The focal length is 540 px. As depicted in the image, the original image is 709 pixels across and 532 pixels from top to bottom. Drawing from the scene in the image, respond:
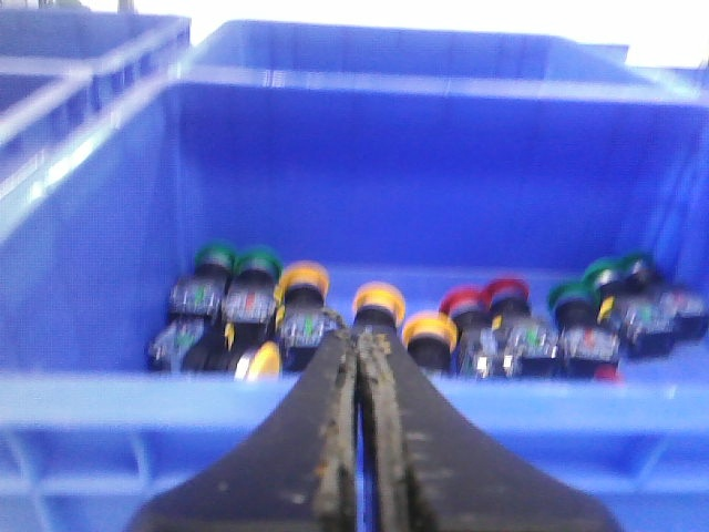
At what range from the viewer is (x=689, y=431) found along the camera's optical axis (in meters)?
0.151

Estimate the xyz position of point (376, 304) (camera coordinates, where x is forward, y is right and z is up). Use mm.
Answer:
(381, 14, -42)

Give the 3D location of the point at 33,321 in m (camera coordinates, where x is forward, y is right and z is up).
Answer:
(0.213, -0.124, -0.030)

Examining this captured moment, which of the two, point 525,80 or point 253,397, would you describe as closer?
point 253,397

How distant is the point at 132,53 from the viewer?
465 millimetres

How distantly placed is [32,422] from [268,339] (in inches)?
9.42

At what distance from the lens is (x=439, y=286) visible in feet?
1.508

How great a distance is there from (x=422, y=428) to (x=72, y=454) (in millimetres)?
128

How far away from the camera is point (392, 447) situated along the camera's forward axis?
0.247 ft

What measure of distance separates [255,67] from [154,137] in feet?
1.210

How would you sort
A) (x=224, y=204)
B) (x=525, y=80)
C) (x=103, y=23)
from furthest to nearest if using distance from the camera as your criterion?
1. (x=525, y=80)
2. (x=103, y=23)
3. (x=224, y=204)

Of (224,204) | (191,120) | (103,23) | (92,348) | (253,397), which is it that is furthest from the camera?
(103,23)

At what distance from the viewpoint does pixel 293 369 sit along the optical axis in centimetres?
36.1

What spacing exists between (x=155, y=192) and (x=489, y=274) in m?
0.282

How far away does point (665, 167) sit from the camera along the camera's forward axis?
438 mm

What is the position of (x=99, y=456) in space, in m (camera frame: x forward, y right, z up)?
(0.159, -0.074, -0.061)

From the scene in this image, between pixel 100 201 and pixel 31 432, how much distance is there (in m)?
0.147

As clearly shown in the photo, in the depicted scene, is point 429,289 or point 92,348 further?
point 429,289

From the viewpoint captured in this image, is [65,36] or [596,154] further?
[65,36]

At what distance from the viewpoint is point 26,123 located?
0.300 metres

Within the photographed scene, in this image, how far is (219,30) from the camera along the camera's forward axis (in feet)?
1.927

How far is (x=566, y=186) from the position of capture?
0.443 meters

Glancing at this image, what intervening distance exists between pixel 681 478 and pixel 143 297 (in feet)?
0.938
